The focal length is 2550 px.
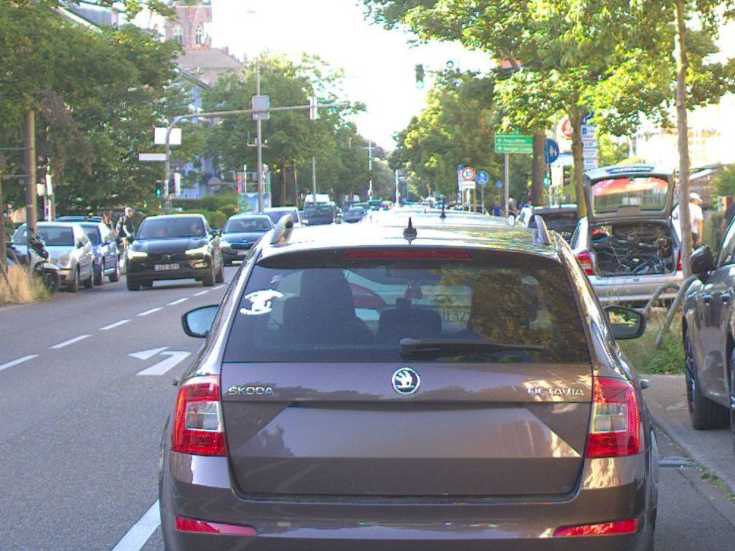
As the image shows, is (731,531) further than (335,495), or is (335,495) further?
(731,531)

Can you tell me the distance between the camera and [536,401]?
26.5ft

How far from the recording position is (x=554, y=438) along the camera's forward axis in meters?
8.14

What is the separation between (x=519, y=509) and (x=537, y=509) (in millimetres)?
57

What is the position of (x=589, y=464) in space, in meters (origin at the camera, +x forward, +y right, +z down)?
(8.10, 0.71, 0.60)

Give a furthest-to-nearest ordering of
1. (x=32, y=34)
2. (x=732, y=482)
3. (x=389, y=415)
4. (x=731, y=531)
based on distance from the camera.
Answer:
(x=32, y=34), (x=732, y=482), (x=731, y=531), (x=389, y=415)

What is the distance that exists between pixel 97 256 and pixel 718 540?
4283 centimetres

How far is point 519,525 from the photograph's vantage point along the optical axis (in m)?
8.06

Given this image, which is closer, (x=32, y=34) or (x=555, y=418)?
(x=555, y=418)

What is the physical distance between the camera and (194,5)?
50005 millimetres

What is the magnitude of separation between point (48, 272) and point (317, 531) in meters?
41.9

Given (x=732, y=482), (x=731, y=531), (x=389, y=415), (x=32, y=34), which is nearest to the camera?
(x=389, y=415)

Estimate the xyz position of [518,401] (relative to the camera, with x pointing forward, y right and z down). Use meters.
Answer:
(8.06, 0.48, 0.40)

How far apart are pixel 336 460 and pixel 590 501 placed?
82 cm

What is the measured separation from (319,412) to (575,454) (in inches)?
32.3

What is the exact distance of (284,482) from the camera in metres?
8.14

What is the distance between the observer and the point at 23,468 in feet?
48.9

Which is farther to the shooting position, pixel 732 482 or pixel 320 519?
pixel 732 482

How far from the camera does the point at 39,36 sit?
43.9 meters

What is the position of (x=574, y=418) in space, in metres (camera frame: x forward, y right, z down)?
(8.11, 0.66, 0.45)

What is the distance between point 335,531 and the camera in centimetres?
804

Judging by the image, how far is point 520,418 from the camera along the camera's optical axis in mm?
8091

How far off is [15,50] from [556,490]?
36751 millimetres
